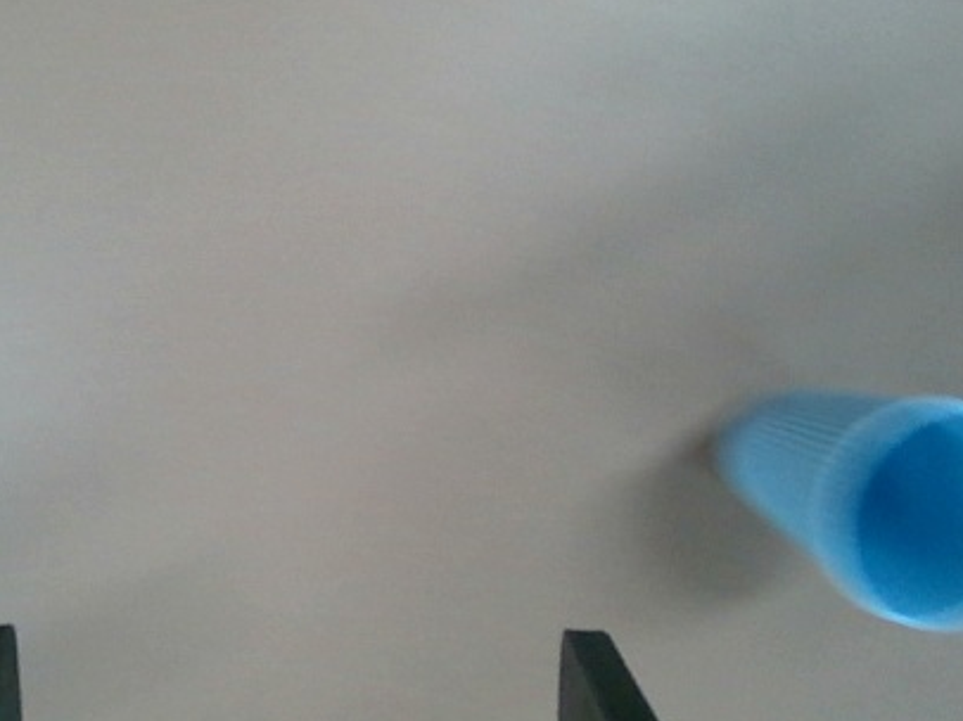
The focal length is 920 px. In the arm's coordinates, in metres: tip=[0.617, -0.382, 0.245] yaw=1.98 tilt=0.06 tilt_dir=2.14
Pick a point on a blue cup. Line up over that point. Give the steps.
Blue cup: at (926, 503)
Spot straight below the gripper: (291, 435)
Error right in the picture ≈ 0.261 m
Error up in the picture ≈ -0.028 m
Picture right, in the arm's axes = (cos(yaw), sin(yaw)) = (cos(1.98), sin(1.98)) = (-0.398, 0.917)
Picture up, in the arm's axes = (-sin(yaw), cos(yaw)) = (-0.917, -0.398)
Move = error right × picture right + error up × picture up = 0.261 × (-0.398, 0.917) + (-0.028) × (-0.917, -0.398) = (-0.078, 0.250) m
New position = tip + move = (0.617, -0.382) + (-0.078, 0.250) = (0.539, -0.132) m
Distance to move = √((-0.078)² + 0.250²) = 0.262 m
Already lined up (within 0.02 m)? 0.262 ≥ 0.02, so no
